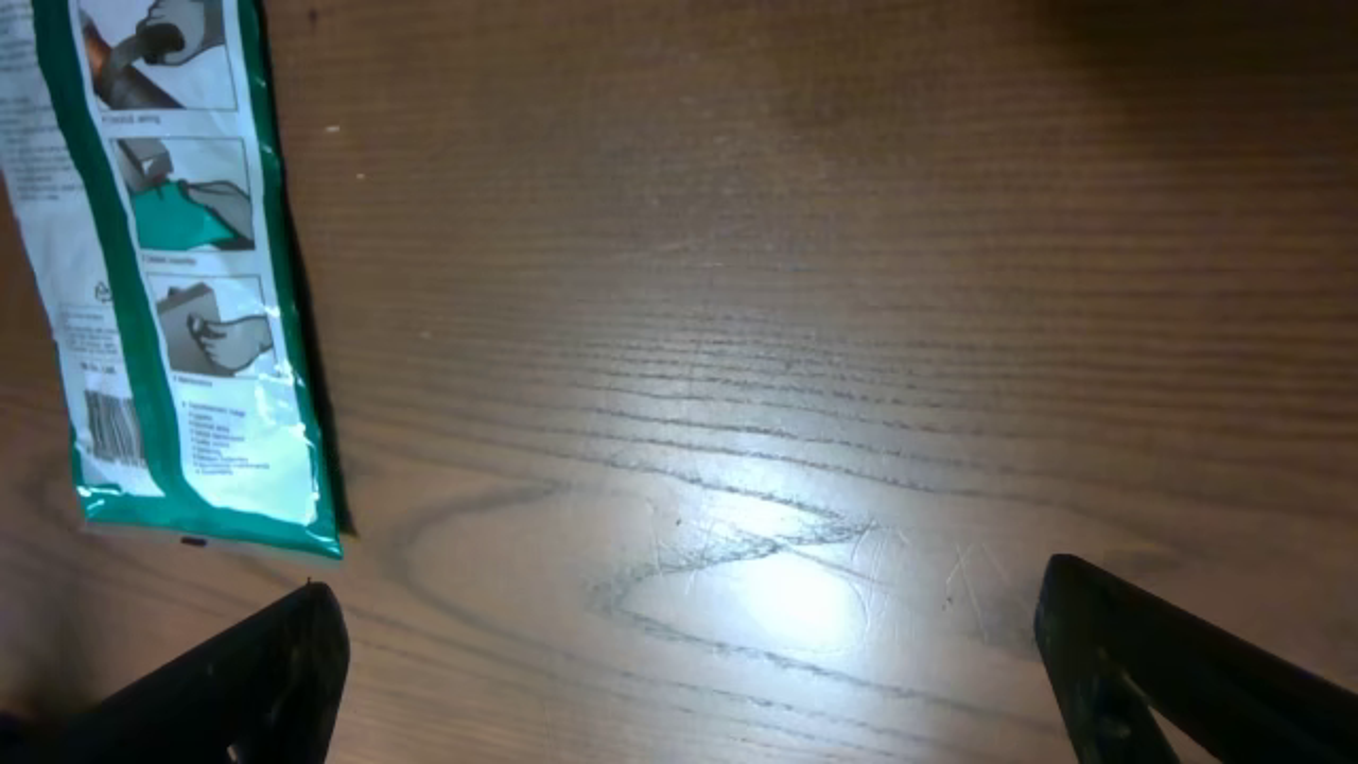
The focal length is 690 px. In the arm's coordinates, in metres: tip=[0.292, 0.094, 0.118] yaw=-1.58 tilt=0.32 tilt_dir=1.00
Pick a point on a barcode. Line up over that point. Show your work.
Barcode: pixel (115, 427)
Spot straight below the gripper: (787, 386)
Offset right in the picture ≈ -0.279 m
Offset up in the picture ≈ -0.037 m
Picture right, in the arm's axes = (cos(yaw), sin(yaw)) = (cos(-1.58), sin(-1.58)) = (-0.009, -1.000)
Picture up, in the arm's axes = (-sin(yaw), cos(yaw)) = (1.000, -0.009)
Move = offset right · picture right + offset up · picture up = -0.279 · (-0.009, -1.000) + (-0.037) · (1.000, -0.009) = (-0.034, 0.279) m
Goal = tip + move = (0.292, 0.094) + (-0.034, 0.279) = (0.258, 0.373) m
Length of the move = √((-0.034)² + 0.279²) = 0.281 m
Already lined up (within 0.02 m)? 0.281 ≥ 0.02, so no
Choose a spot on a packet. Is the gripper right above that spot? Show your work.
Packet: pixel (138, 141)
Spot straight below the gripper: (787, 386)
Offset right in the picture ≈ -0.223 m
Offset up in the picture ≈ 0.077 m
Picture right, in the arm's axes = (cos(yaw), sin(yaw)) = (cos(-1.58), sin(-1.58)) = (-0.009, -1.000)
Picture up, in the arm's axes = (-sin(yaw), cos(yaw)) = (1.000, -0.009)
Move = offset right · picture right + offset up · picture up = -0.223 · (-0.009, -1.000) + 0.077 · (1.000, -0.009) = (0.079, 0.222) m
Goal = tip + move = (0.292, 0.094) + (0.079, 0.222) = (0.371, 0.316) m
Length of the move = √(0.079² + 0.222²) = 0.236 m
Lined up (within 0.02 m)? 0.236 ≥ 0.02, so no
